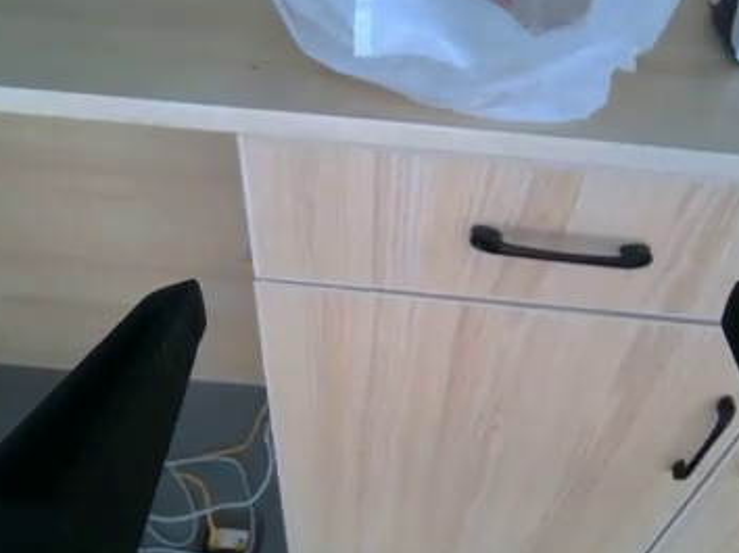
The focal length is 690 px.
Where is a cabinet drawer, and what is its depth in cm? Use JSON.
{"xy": [487, 424], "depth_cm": 66.7}
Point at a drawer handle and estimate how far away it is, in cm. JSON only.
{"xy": [487, 236], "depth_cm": 48.4}
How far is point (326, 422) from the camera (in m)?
0.677
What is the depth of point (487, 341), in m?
0.579
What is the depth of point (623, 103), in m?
0.467
